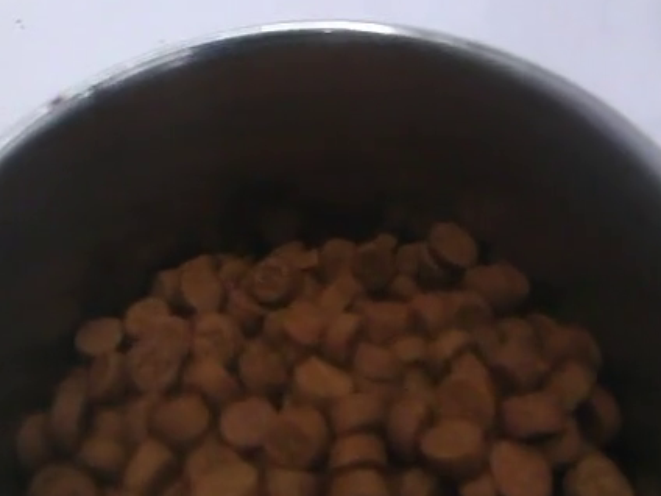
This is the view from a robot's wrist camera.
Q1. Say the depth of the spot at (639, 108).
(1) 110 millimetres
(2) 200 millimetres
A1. (2)

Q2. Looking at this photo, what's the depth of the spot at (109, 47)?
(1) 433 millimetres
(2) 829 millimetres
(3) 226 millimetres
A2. (3)

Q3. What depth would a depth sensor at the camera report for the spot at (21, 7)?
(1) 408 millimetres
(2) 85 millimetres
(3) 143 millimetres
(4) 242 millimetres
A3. (4)

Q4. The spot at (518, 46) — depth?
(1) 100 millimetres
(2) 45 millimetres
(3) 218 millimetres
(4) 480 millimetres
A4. (3)

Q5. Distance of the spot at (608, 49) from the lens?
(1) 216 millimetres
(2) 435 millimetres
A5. (1)

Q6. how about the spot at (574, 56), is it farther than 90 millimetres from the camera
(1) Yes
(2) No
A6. (1)

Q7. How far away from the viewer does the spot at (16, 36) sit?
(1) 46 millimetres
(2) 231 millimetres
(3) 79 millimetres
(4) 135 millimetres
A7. (2)

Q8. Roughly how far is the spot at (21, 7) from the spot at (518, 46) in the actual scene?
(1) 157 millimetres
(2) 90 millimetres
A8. (1)

